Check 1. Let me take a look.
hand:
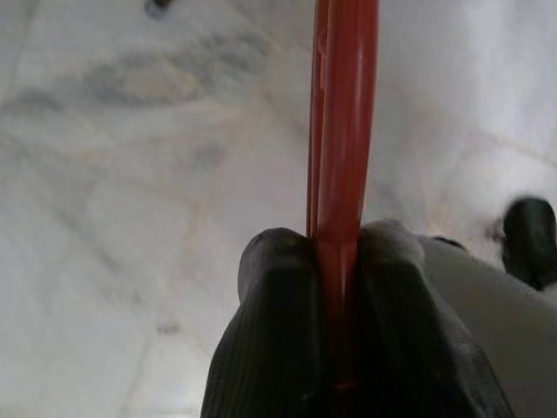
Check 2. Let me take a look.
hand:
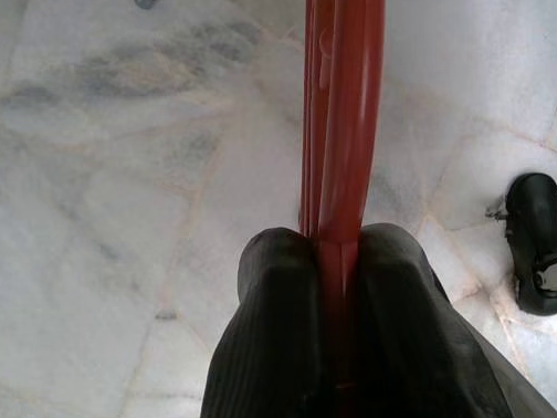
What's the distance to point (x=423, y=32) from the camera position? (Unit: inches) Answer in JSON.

{"estimate_in": 23.2}

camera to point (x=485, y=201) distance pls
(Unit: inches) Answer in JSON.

{"estimate_in": 23.6}

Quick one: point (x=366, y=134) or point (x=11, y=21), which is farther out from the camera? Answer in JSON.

{"estimate": "point (x=11, y=21)"}

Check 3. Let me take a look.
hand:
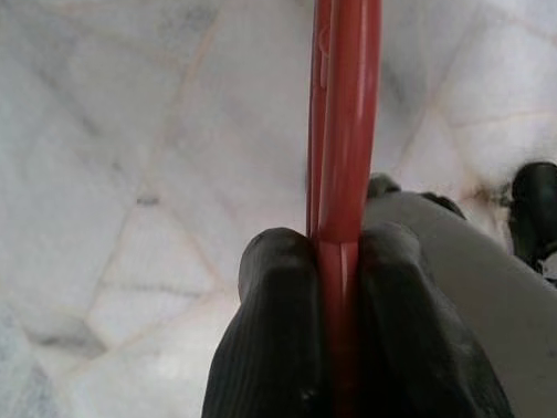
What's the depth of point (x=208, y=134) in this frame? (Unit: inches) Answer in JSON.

{"estimate_in": 24.4}

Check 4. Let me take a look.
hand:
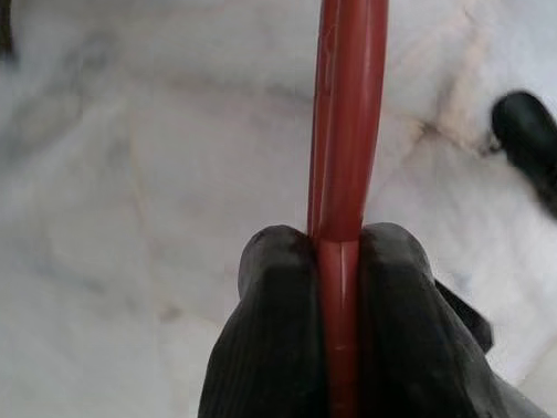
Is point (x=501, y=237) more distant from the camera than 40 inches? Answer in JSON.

{"estimate": false}

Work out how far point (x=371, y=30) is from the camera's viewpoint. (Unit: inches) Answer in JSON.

{"estimate_in": 2.7}

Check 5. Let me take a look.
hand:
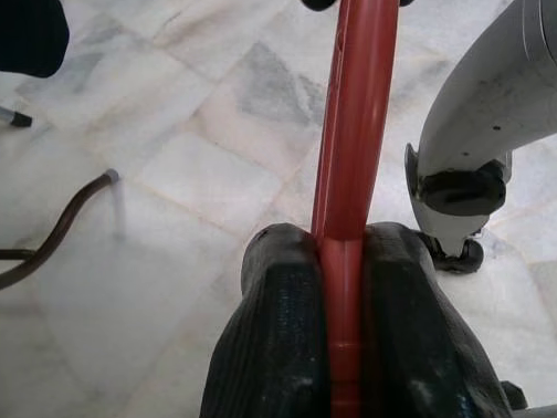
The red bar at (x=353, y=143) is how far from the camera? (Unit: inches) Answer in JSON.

{"estimate_in": 3.0}

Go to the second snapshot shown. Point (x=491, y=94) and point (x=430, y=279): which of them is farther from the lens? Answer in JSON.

{"estimate": "point (x=491, y=94)"}

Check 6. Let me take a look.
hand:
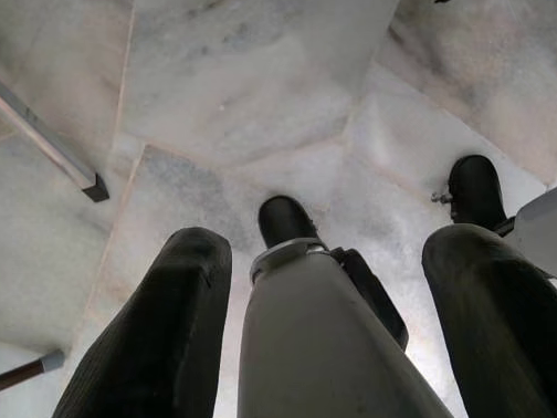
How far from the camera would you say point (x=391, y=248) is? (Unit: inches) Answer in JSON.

{"estimate_in": 25.2}

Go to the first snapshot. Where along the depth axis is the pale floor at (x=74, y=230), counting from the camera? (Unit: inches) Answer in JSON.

{"estimate_in": 26.1}

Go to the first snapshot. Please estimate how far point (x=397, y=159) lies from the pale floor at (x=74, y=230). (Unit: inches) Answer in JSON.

{"estimate_in": 18.6}

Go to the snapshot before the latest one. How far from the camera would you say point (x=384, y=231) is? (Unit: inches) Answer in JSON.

{"estimate_in": 3.2}

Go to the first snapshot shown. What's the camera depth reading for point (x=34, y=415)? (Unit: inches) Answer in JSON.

{"estimate_in": 26.8}

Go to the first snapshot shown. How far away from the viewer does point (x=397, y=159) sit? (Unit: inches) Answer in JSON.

{"estimate_in": 24.0}

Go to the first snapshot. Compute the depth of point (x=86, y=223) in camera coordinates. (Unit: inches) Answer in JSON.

{"estimate_in": 26.0}

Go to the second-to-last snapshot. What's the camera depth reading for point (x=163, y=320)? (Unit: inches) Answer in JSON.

{"estimate_in": 31.4}

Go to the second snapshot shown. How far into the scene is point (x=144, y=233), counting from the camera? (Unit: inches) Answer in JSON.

{"estimate_in": 26.2}

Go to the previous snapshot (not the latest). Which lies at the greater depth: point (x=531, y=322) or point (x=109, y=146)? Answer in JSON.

{"estimate": "point (x=109, y=146)"}

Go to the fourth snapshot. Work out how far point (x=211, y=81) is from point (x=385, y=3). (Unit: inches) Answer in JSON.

{"estimate_in": 23.8}

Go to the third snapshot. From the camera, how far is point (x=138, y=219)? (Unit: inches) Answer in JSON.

{"estimate_in": 25.3}

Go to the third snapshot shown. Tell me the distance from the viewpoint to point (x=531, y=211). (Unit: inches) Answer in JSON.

{"estimate_in": 22.9}

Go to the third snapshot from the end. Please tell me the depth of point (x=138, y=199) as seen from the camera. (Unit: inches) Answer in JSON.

{"estimate_in": 26.7}

